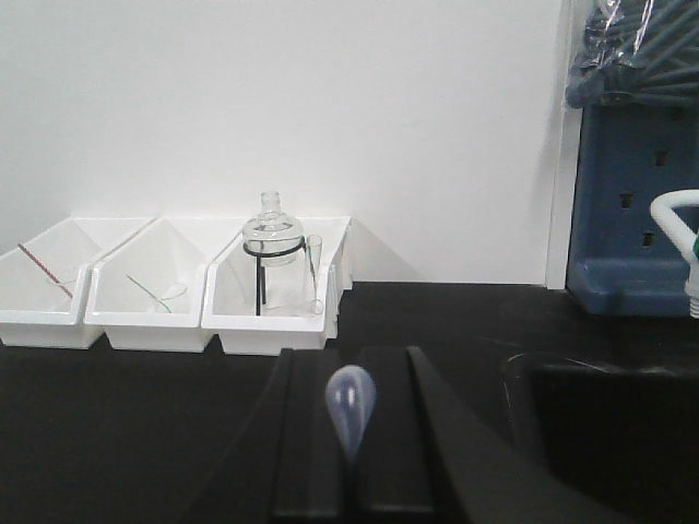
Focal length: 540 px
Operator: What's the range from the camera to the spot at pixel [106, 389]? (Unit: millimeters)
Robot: About 649 millimeters from the camera.
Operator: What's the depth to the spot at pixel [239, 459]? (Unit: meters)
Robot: Roughly 0.081 meters.
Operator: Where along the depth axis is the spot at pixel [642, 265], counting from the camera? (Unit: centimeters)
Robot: It's roughly 73.2 centimeters from the lens.
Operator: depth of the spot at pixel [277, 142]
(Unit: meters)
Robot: Maybe 0.790 meters.
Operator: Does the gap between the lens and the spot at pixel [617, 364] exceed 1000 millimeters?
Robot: no
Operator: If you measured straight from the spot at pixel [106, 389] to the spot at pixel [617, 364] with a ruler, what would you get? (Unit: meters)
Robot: Approximately 0.600 meters.
